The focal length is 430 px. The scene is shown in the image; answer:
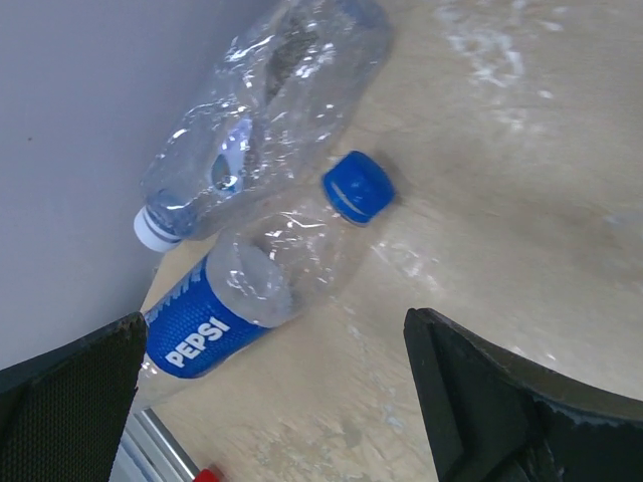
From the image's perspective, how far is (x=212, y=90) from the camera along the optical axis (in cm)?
26.1

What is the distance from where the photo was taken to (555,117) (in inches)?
6.95

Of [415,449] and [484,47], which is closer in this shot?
[484,47]

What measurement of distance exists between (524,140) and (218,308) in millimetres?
163

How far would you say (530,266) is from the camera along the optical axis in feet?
0.637

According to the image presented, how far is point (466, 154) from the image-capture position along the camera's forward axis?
0.646ft

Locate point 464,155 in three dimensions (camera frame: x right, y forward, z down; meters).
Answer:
(0.064, 0.197, -0.039)

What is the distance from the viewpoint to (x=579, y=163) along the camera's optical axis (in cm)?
17.6

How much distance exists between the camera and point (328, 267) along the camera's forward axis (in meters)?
0.250

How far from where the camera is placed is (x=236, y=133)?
0.833 feet

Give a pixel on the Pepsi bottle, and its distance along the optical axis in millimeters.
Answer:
(205,325), 231 millimeters

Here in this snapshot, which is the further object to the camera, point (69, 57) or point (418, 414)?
point (418, 414)

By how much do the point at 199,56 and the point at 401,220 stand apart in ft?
0.499

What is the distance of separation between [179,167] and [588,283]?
0.732 ft

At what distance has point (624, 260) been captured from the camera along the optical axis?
0.176 m

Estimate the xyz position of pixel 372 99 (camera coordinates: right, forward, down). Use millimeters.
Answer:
(25, 213, -69)

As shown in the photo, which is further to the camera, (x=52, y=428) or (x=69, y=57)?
(x=69, y=57)

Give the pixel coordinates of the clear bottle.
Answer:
(276,100)

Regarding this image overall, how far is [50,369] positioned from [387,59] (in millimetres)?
184
